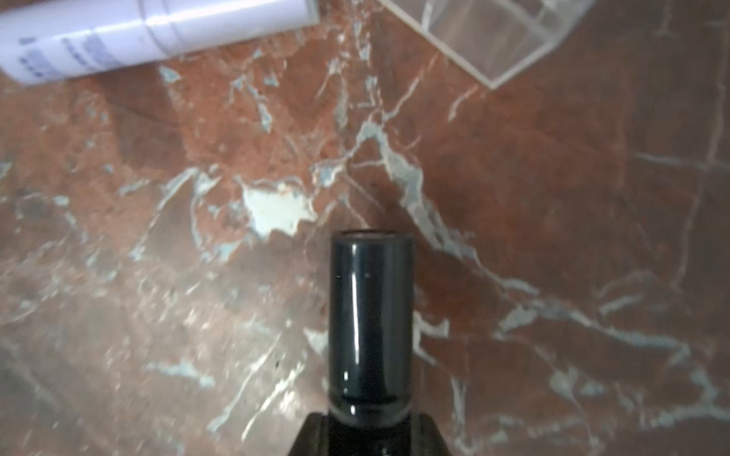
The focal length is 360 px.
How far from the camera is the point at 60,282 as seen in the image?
11.4 cm

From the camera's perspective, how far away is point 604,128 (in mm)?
98

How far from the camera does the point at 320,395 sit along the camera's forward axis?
0.114m

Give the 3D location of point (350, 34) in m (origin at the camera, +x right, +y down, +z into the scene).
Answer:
(-0.004, -0.049, 0.098)

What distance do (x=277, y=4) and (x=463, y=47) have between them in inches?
1.90

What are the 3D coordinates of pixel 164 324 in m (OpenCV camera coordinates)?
(-0.062, 0.028, 0.114)

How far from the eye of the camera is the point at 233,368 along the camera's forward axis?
114 mm

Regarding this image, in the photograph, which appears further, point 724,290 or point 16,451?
point 16,451

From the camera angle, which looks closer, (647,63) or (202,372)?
(647,63)

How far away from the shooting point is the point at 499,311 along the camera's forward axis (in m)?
0.106

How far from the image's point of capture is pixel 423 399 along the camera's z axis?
0.112 m

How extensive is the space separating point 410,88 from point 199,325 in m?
0.091

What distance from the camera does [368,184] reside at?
10.4cm

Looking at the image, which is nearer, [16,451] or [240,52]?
[240,52]

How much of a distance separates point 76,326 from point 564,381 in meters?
0.151

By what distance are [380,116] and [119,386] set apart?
0.373ft

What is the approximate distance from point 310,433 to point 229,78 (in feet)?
0.292

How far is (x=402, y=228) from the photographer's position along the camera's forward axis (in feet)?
0.344

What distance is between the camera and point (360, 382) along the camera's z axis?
7.9cm

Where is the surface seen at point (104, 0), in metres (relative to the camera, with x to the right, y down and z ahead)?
(-0.062, -0.051, 0.086)

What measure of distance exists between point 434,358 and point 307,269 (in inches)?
1.79
